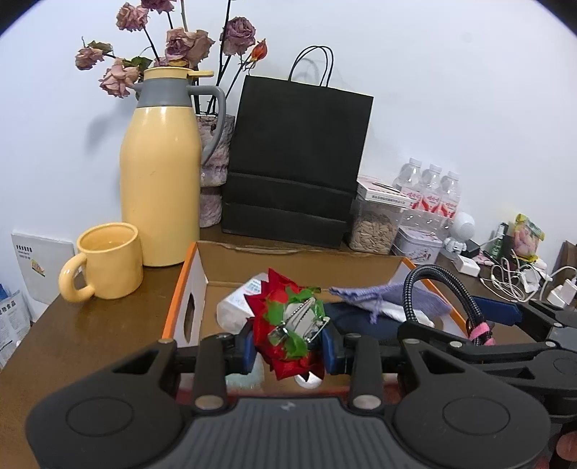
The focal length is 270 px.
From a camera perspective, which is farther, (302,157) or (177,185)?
(302,157)

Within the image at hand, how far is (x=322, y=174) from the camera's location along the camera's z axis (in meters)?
0.498

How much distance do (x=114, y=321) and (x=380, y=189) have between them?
49.0 centimetres

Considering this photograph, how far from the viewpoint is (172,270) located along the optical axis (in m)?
0.398

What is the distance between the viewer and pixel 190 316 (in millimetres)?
274

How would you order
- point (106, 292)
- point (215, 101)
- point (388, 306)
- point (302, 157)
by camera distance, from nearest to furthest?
point (388, 306), point (106, 292), point (215, 101), point (302, 157)

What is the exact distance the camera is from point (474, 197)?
628 millimetres

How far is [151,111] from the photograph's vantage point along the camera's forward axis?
30.2 centimetres

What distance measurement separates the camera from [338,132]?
18.07 inches

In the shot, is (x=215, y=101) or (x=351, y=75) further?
(x=351, y=75)

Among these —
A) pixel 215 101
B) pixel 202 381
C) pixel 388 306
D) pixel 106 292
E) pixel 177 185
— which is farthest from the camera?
pixel 215 101

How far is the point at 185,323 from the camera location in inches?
9.84

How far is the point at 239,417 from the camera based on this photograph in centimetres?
5.4

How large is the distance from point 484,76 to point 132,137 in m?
0.844

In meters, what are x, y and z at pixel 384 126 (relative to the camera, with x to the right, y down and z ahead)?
(0.226, -0.319, 0.551)

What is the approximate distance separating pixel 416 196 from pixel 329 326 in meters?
0.565

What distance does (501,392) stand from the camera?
1.98 inches

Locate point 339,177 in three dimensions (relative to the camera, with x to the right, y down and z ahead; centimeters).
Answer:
(9.7, -16.2, 49.8)

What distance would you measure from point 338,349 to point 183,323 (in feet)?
0.610

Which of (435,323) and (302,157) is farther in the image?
(302,157)

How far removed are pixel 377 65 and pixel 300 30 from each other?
196 millimetres

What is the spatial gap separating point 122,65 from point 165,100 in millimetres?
139

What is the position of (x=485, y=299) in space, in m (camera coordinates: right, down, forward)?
(0.170, 0.034, 0.186)
